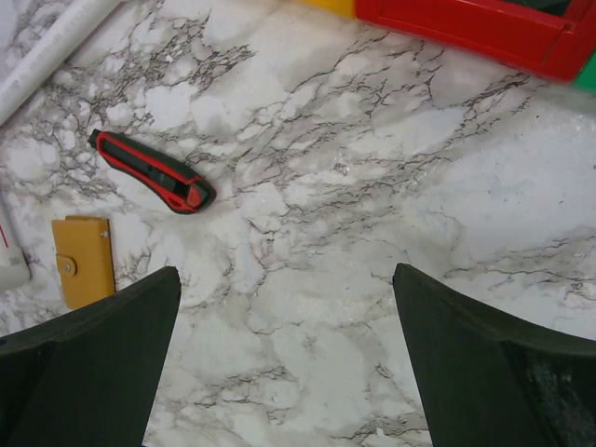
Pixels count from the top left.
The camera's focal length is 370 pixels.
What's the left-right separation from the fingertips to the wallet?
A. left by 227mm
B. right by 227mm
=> A
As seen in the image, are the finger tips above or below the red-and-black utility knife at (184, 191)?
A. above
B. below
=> B
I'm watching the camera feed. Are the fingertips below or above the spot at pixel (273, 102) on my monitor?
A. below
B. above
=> A
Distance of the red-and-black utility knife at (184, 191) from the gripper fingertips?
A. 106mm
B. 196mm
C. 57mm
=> B
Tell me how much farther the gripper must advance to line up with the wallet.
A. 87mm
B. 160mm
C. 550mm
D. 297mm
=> B
